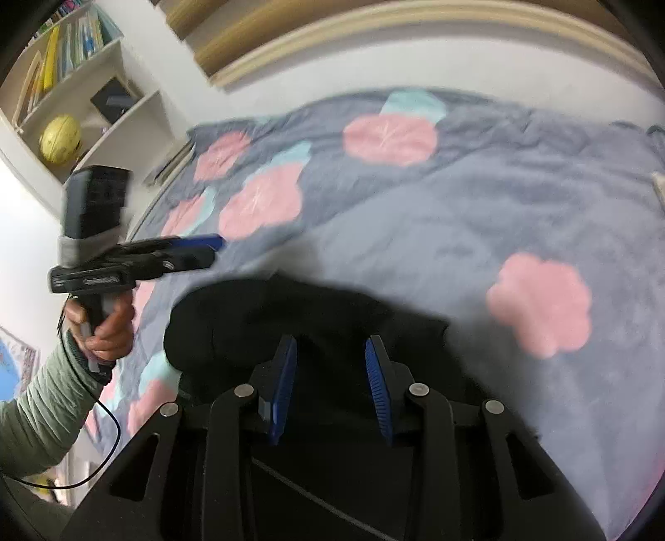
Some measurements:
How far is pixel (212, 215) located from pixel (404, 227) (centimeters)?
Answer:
I'd say 49.9 cm.
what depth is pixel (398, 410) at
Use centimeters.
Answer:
Pixel (398, 410) sits about 7.2 cm away.
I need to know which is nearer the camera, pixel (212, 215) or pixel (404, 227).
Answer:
Pixel (404, 227), by the look of it.
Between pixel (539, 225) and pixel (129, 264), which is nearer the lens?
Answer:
Closer: pixel (129, 264)
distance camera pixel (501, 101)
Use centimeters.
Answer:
It's roughly 38.5 cm from the lens.
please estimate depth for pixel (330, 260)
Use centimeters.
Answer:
Somewhere near 40.4 cm.
